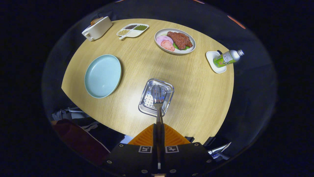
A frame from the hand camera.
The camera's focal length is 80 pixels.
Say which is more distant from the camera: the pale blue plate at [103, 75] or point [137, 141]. The pale blue plate at [103, 75]
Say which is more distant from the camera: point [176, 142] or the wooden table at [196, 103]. The wooden table at [196, 103]
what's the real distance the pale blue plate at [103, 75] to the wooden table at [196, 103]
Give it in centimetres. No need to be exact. 43 centimeters
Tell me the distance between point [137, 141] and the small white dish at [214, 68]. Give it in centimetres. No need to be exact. 45 centimeters
